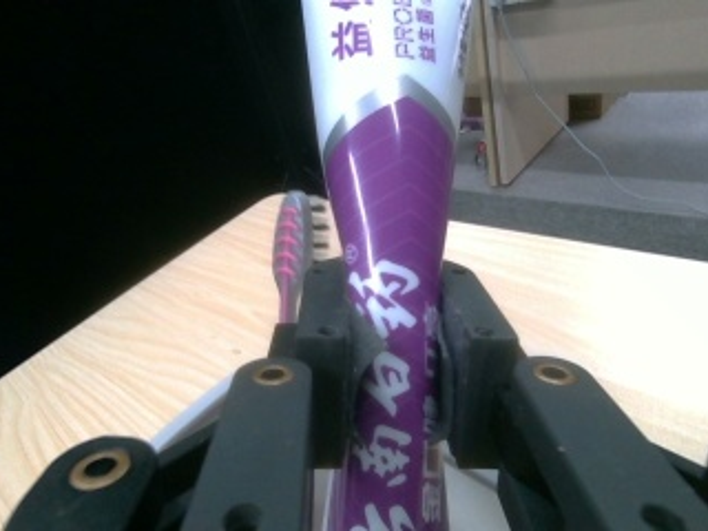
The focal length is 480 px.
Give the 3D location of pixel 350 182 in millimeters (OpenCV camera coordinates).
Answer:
(-1, -15, 88)

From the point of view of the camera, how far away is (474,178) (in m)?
1.79

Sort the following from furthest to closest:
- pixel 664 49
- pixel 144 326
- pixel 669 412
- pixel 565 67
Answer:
1. pixel 565 67
2. pixel 664 49
3. pixel 144 326
4. pixel 669 412

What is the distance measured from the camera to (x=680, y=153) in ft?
5.21

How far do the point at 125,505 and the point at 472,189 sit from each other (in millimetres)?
1774

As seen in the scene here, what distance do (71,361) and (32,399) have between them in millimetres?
40

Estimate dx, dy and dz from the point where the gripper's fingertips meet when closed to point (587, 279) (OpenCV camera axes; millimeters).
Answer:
(151, 3, 215)

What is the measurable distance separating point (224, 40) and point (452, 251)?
21.78 inches

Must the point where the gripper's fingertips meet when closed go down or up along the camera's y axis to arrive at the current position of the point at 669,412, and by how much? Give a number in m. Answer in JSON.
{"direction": "down", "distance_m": 0.066}

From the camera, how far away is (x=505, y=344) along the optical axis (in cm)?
7.5

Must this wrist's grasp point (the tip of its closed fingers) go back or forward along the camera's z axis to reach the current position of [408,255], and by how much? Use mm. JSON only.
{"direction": "back", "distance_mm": 28}

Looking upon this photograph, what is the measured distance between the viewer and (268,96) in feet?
2.67

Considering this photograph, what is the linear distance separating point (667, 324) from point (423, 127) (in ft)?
0.86

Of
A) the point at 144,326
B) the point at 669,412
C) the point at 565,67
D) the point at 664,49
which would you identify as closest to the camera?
the point at 669,412

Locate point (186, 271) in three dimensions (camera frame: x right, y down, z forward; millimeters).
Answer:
(-166, 5, 471)

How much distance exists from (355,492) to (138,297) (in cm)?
42.8

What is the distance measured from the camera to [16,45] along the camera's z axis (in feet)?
1.71

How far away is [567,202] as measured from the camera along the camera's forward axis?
5.010 ft

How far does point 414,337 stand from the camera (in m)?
0.08

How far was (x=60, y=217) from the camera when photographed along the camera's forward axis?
1.948ft

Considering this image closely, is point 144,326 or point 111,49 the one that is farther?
point 111,49

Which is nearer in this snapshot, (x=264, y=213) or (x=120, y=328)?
(x=120, y=328)

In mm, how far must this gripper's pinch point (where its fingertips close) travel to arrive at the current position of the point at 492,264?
270

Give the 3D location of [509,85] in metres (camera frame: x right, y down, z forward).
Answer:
(0.479, -0.556, 1.491)

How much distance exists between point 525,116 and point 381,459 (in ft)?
5.76

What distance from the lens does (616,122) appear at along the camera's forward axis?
187.1cm

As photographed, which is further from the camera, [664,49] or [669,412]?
[664,49]
